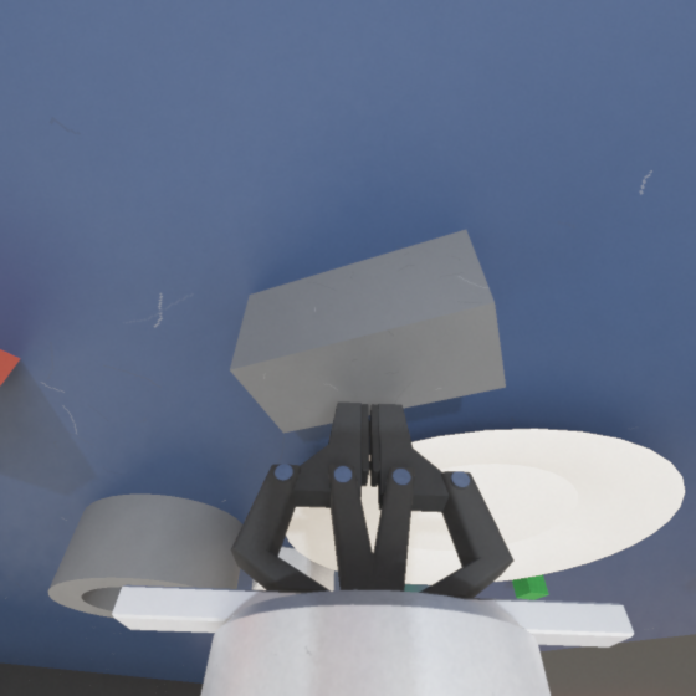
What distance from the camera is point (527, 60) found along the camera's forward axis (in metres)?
0.097

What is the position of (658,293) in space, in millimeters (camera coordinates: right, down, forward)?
(111, -19, 147)

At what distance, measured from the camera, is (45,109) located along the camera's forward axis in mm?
105

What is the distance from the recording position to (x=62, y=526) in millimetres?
300

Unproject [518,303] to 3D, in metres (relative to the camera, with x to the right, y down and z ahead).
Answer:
(0.062, -0.016, 0.151)

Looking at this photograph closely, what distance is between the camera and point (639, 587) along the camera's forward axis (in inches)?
16.40

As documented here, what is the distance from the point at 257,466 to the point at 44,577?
316 millimetres

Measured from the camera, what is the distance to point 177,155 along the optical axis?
11.3 cm

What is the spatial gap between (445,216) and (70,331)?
0.477 feet

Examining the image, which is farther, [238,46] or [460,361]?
[460,361]

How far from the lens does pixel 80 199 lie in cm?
12.2

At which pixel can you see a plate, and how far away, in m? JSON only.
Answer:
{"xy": [530, 500], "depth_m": 0.260}

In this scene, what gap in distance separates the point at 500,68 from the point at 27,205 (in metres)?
0.136

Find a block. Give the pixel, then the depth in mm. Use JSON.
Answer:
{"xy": [372, 334], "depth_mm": 112}

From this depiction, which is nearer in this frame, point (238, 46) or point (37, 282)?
point (238, 46)

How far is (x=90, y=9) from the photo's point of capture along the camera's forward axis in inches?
3.56

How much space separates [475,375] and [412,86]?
0.080 metres

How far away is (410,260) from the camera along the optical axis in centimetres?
12.8
